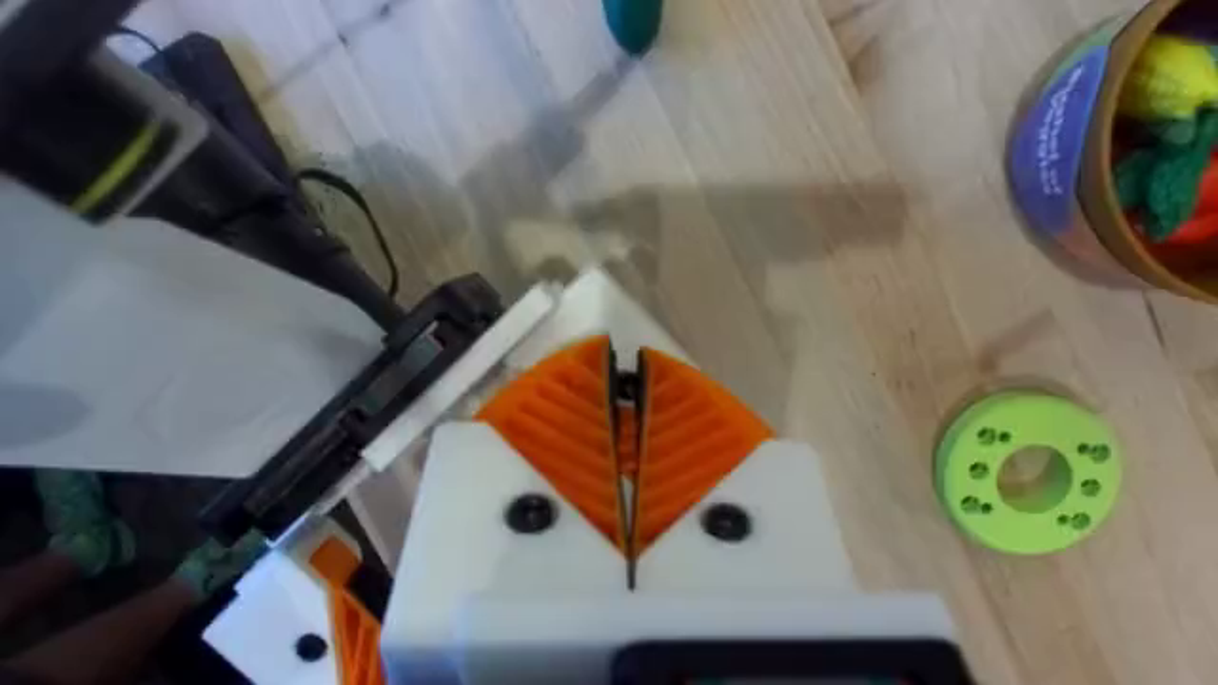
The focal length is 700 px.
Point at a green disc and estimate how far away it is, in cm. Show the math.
Pixel: (1030, 520)
Endpoints: (935, 471), (1119, 471)
Size in the image = 1119 − 935 = 184 px
Physical size ≈ 9.1 cm
Distance = focal length × physical size / size in the image = 700 × 9.1 / 184 = 34.6 cm
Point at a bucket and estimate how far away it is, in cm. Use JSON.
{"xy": [1059, 155], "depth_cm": 29.4}
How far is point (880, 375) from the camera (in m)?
0.379
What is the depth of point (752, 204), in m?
0.369
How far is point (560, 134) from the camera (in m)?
0.370
